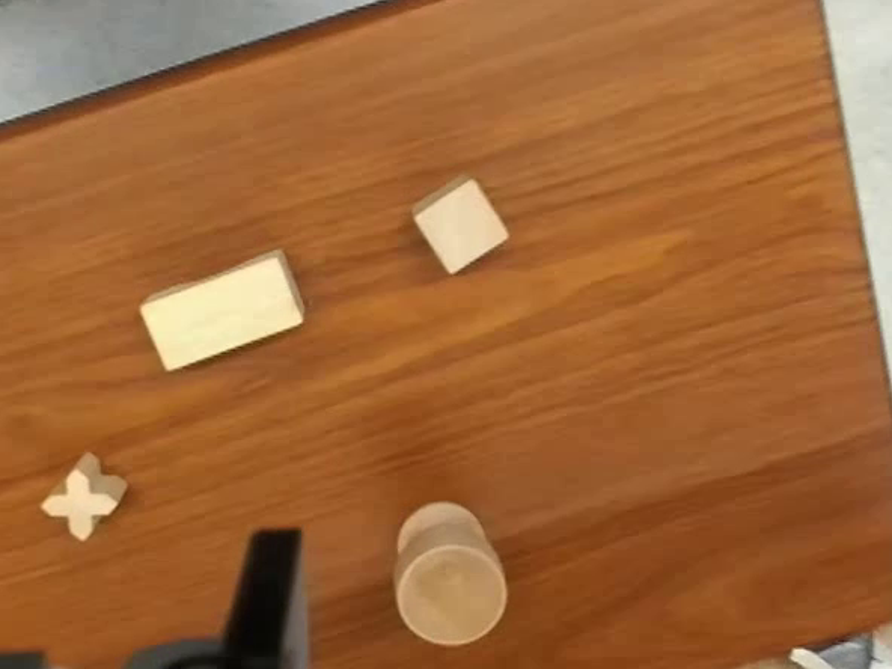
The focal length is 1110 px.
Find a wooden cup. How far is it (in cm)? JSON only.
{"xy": [452, 588], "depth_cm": 46.8}
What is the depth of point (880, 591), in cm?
53.4
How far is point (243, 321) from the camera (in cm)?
45.4
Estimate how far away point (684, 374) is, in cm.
49.6
